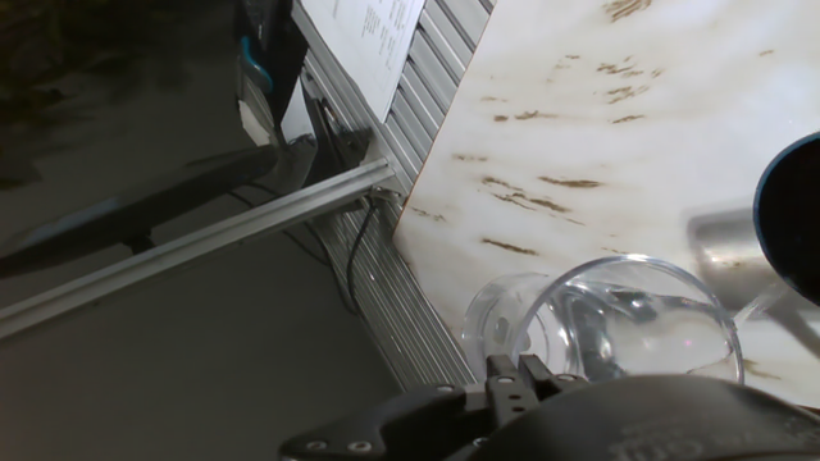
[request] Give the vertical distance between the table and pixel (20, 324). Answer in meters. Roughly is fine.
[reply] Its height is 0.44m.
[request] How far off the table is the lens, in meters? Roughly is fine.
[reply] The camera is at 0.34m.
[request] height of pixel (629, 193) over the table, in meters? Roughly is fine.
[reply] Its height is 0.00m.
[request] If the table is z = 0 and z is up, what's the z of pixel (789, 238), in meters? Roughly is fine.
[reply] Its height is 0.09m.
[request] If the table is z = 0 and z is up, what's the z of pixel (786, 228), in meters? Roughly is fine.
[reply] Its height is 0.09m.
